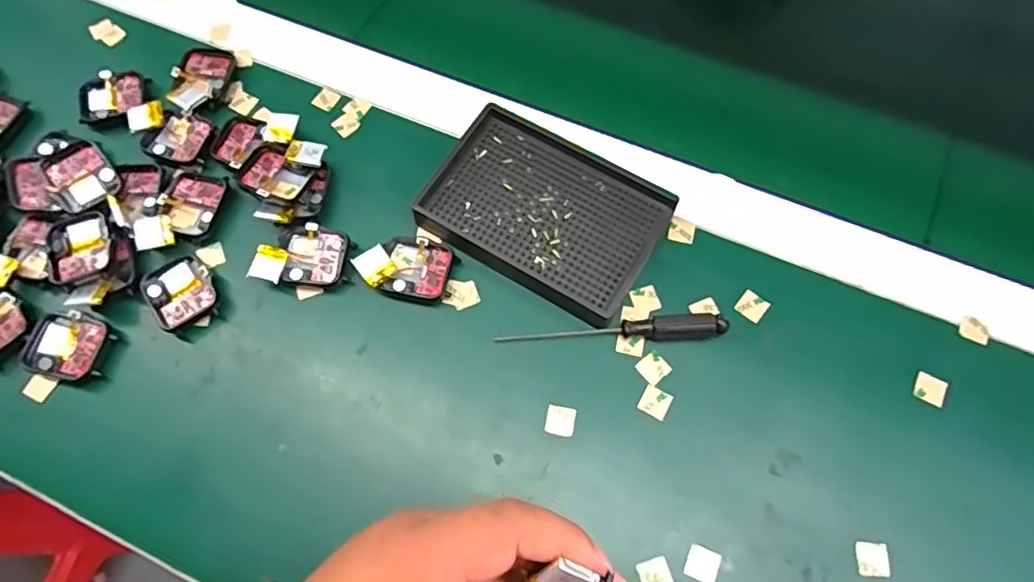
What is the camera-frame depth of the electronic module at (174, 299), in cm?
35.9
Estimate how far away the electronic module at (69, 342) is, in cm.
34.8
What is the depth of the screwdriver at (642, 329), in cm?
34.3
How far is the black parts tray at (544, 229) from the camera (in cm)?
36.8
